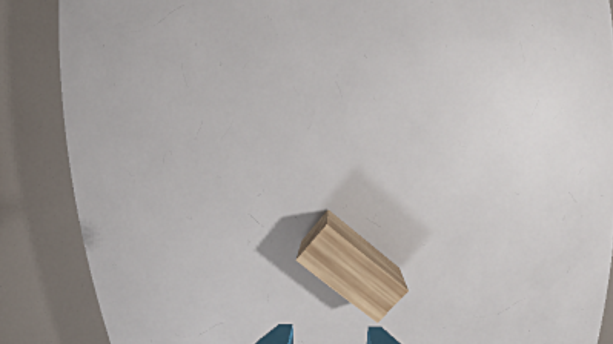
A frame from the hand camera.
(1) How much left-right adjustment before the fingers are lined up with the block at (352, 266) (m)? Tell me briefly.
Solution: Roughly 0.017 meters right for the block at (352, 266).
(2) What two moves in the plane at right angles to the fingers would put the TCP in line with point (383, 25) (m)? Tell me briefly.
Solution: It needs 0.049 meters right and 0.180 meters up.
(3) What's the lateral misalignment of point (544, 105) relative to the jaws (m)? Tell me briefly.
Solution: Best guess: 0.227 meters right.
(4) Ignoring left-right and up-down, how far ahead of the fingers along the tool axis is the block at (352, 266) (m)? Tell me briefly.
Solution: Approx. 0.226 meters.
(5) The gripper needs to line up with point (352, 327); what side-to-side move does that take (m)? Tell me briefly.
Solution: It comes to 0.021 meters right.
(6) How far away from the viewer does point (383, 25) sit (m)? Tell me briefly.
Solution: 0.379 meters.
